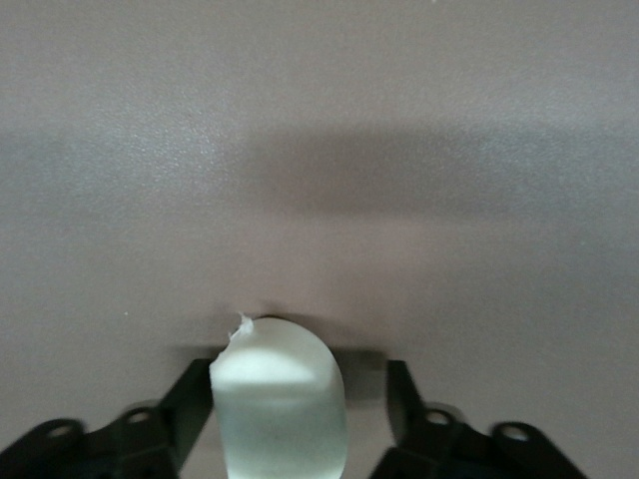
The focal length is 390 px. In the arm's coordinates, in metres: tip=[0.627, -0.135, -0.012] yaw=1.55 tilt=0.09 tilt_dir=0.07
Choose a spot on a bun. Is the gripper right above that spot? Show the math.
Bun: pixel (281, 400)
Going straight down, the gripper lands at: (298, 390)
Gap right in the image ~ -0.003 m
Gap up in the image ~ 0.019 m, ignoring height (the point only appears below the landing spot because of the viewpoint)
Image right, in the arm's axes = (cos(yaw), sin(yaw)) = (cos(1.55), sin(1.55)) = (0.021, 1.000)
Image up, in the arm's axes = (-sin(yaw), cos(yaw)) = (-1.000, 0.021)
Move = gap right * image right + gap up * image up = -0.003 * (0.021, 1.000) + 0.019 * (-1.000, 0.021) = (-0.019, -0.003) m
New position = tip + move = (0.627, -0.135) + (-0.019, -0.003) = (0.608, -0.138) m
Distance to move = sqrt((-0.019)**2 + (-0.003)**2) = 0.019 m
Lined up (within 0.02 m)? 0.019 < 0.02, so yes
